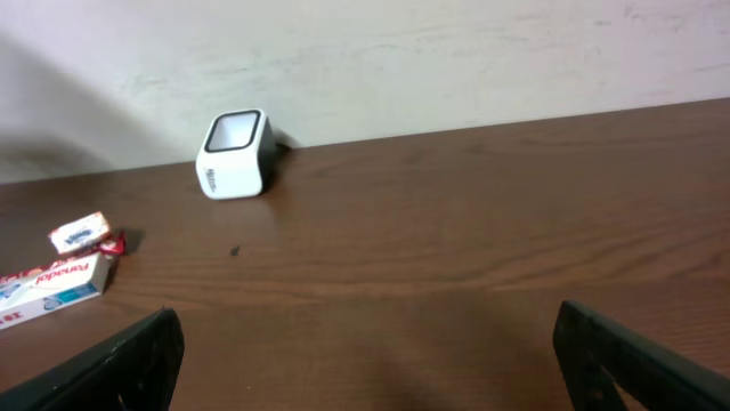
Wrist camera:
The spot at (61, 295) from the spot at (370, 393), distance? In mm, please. Somewhere around 333 millimeters.
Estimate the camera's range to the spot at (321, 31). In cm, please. I'd estimate 53.2 centimeters.
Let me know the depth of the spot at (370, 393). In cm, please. About 24.9 centimeters from the camera.
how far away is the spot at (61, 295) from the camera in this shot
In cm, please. I'd say 36.9 centimeters.
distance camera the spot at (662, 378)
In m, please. The depth is 0.063 meters.
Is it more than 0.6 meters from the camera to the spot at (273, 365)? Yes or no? No
